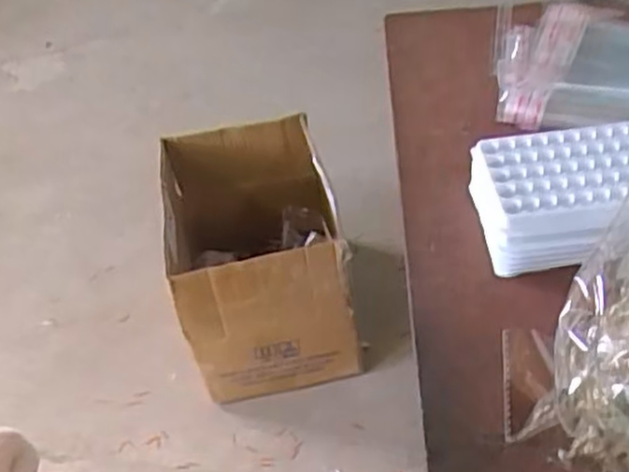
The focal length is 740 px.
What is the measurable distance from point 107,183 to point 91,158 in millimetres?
133

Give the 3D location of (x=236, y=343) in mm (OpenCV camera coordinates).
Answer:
(-121, 172, 1188)

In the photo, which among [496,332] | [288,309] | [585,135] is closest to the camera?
[496,332]

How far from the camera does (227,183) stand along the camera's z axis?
1494 millimetres

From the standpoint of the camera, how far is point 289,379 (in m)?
1.28

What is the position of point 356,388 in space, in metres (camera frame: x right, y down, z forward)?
(0.076, 0.273, 1.312)

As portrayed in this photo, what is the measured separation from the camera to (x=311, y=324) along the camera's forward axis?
1181 millimetres

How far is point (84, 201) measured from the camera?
1.75 meters

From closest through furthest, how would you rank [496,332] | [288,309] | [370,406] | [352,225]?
1. [496,332]
2. [288,309]
3. [370,406]
4. [352,225]

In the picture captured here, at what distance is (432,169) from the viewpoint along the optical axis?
57.8cm

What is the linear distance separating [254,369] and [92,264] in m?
0.52

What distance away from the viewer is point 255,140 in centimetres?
141.1

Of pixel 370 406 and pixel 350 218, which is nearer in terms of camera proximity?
pixel 370 406

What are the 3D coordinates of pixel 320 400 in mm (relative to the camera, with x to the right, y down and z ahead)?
(10, 294, 1309)

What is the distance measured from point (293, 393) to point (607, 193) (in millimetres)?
927

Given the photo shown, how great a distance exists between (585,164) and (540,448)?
0.21 meters

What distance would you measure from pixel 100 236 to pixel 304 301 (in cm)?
67.2

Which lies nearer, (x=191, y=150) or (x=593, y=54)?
(x=593, y=54)

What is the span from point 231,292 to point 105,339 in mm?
434

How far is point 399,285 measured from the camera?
1.47m

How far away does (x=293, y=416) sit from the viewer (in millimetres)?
1285

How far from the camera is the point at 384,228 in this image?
5.197 feet

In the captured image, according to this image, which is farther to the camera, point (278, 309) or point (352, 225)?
point (352, 225)
